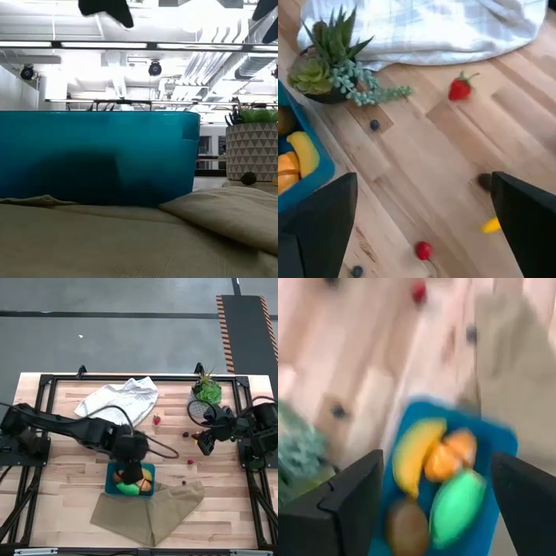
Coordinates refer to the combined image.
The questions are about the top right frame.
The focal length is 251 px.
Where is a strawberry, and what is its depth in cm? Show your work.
Location: (459, 89)
Edge pixels: (452, 81), (471, 89)
Size in the image = sqrt((471 - 452)**2 + (89 - 81)**2) = 21 px
Physical size ~ 3.0 cm
Depth = focal length * physical size / size in the image = 251 * 3.0 / 21 = 35.9 cm
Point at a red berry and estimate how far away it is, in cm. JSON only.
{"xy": [422, 249], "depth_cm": 31.4}
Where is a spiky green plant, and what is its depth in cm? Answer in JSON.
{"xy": [333, 62], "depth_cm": 35.4}
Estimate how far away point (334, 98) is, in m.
0.387
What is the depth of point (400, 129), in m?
0.385
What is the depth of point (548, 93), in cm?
36.3
